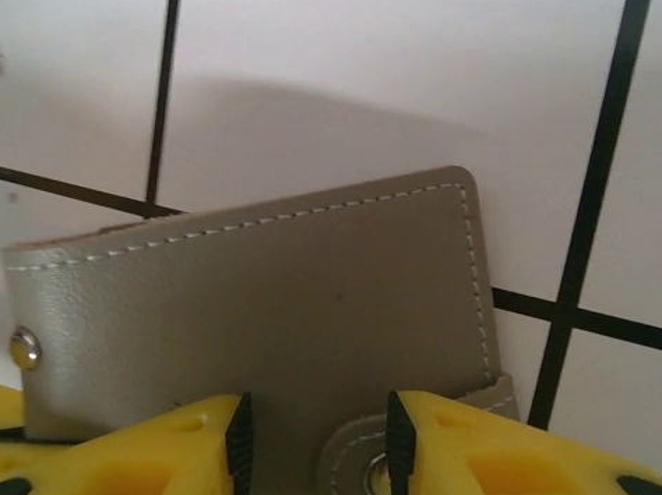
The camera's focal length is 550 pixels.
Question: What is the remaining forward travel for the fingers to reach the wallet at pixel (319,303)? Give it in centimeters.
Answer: Roughly 1.2 cm.

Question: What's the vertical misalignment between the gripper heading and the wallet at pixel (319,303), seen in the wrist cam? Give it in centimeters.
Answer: Nudge it 1.6 cm up.

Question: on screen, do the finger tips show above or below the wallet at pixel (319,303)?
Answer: The finger tips appear below the wallet at pixel (319,303) in the photo.

